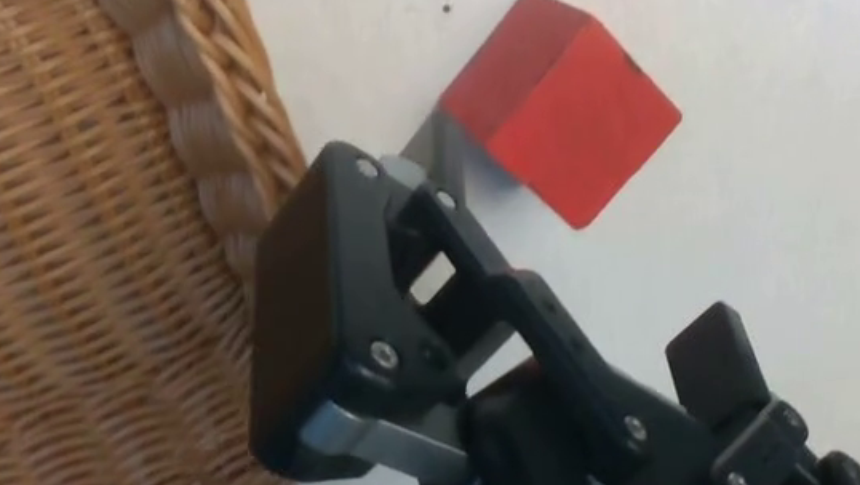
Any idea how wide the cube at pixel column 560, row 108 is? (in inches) 2.6 in.
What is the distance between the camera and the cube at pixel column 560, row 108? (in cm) 30.0 cm.
